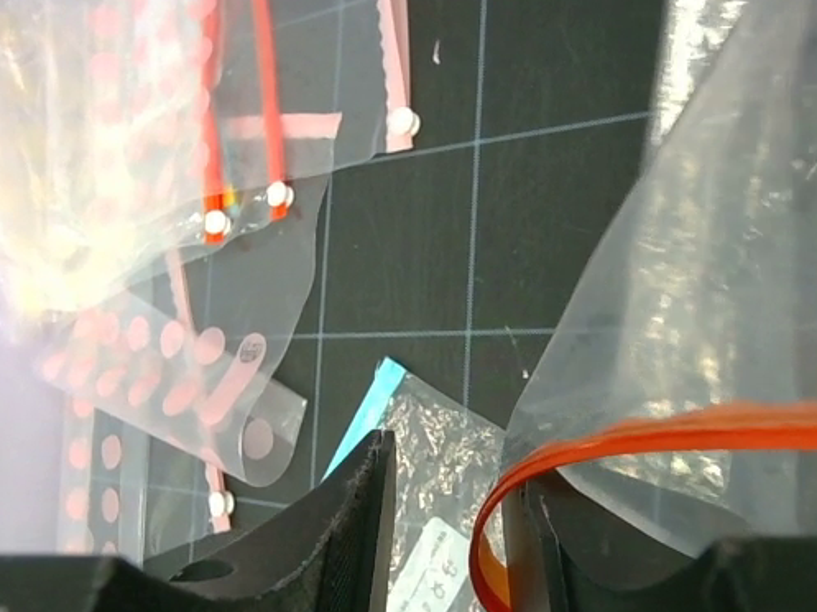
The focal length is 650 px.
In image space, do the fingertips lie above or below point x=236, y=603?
above
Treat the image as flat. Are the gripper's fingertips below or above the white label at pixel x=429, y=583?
above
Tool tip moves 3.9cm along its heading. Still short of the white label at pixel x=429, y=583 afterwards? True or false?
true
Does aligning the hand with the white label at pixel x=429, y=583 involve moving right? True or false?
false
